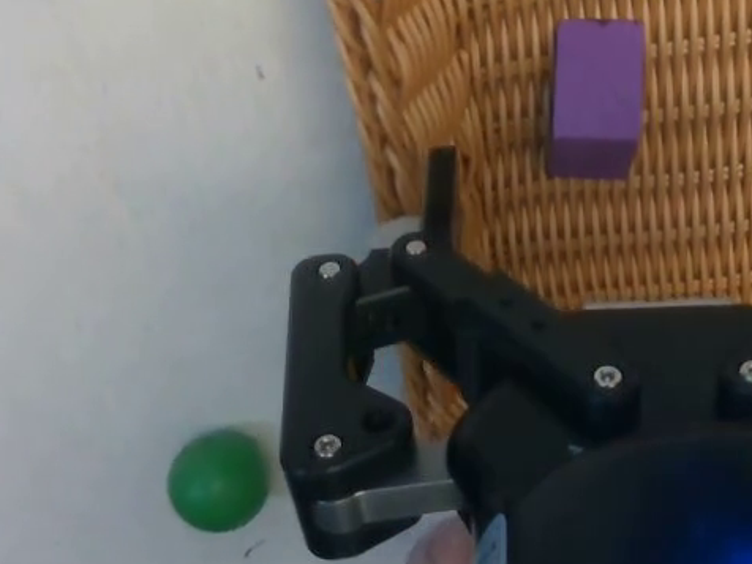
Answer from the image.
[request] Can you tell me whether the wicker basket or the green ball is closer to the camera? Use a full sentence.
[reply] In this photo, of the wicker basket and the green ball, the one closer to the camera is the wicker basket.
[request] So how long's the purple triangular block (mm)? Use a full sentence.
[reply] The longest measurement of the purple triangular block is around 57 mm.
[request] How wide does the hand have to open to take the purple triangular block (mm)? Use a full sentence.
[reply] The purple triangular block measures 32 mm across.
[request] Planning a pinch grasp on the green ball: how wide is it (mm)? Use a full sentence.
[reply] The green ball measures 45 mm across.
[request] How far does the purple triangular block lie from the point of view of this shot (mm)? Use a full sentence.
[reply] The purple triangular block appears at a camera distance of 322 mm.
